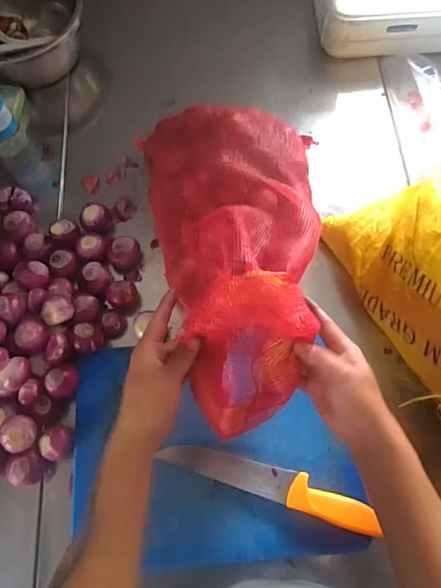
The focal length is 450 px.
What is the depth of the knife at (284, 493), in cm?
61.9
